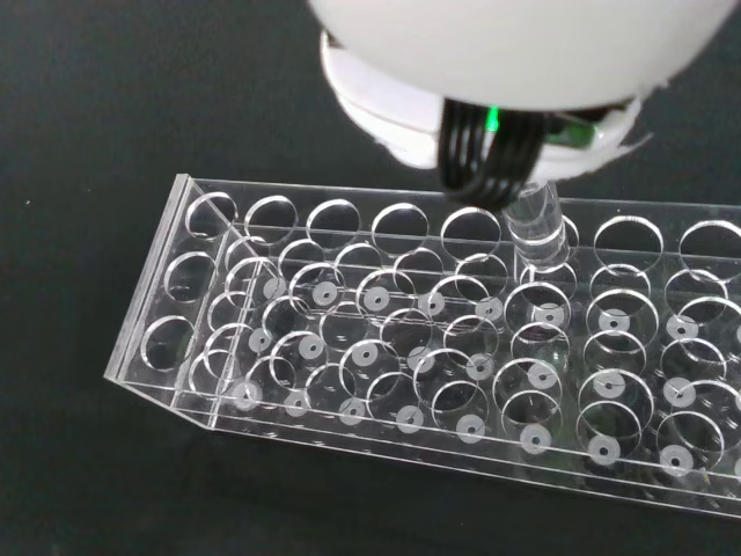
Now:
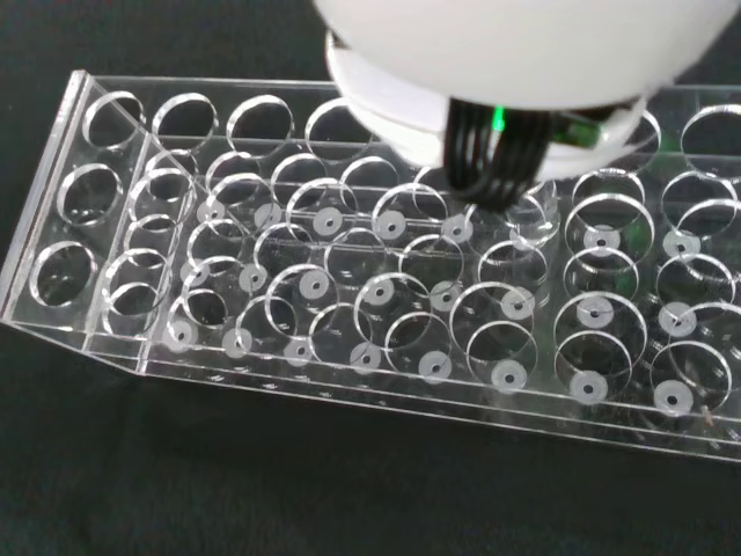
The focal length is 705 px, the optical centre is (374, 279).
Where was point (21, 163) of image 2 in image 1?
[105, 241]
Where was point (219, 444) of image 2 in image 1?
[280, 492]
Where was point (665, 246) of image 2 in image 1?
[668, 328]
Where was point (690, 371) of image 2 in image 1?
[690, 437]
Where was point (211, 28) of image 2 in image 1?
[275, 129]
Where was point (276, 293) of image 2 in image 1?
[331, 360]
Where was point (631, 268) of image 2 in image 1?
[640, 349]
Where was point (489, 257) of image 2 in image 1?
[520, 335]
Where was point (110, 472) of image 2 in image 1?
[182, 515]
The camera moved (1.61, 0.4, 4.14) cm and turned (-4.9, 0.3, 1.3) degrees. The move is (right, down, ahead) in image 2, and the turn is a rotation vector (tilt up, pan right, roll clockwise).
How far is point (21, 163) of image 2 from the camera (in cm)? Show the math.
In image 1: (105, 241)
Lens distortion: small
With the camera's turn undone = (105, 241) rotated by (4.9, -0.3, -1.3) degrees = (97, 186)
Shift in x = 97 - 21 = 76 px
Pixels from centre = 97 - 374 = -277 px
Depth = (focal length * move right - pixels from centre * move ahead) / shift = (705 * 1.61 - (-277) * 4.14) / 76 = (1135.05 - (-1146.78)) / 76 = 2281.83 / 76 = 30.0 cm
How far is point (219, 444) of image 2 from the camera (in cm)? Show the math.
In image 1: (280, 492)
Lens distortion: small
With the camera's turn undone = (280, 492) rotated by (4.9, -0.3, -1.3) degrees = (282, 430)
Shift in x = 282 - 219 = 63 px
Pixels from centre = 282 - 374 = -92 px
Depth = (focal length * move right - pixels from centre * move ahead) / shift = (705 * 1.61 - (-92) * 4.14) / 63 = (1135.05 - (-380.88)) / 63 = 1515.93 / 63 = 24.1 cm
